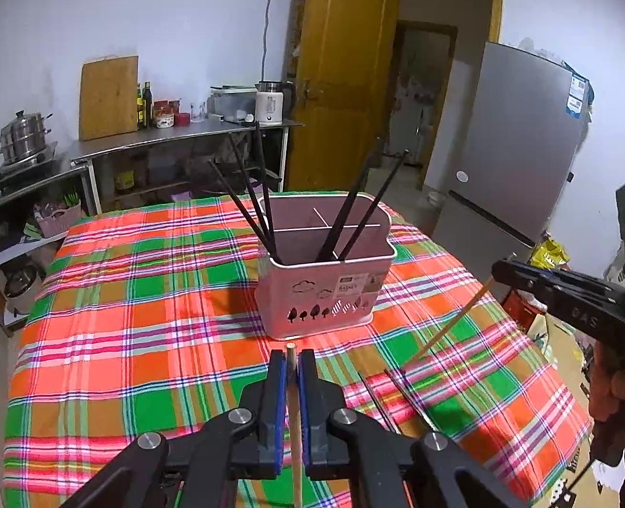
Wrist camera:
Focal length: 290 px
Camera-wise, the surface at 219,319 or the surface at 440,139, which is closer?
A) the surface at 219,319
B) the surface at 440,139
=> A)
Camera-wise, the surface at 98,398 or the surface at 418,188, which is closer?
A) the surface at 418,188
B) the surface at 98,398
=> B)
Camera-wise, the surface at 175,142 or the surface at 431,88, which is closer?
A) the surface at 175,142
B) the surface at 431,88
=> A)
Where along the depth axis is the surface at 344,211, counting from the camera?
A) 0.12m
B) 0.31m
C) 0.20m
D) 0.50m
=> B)
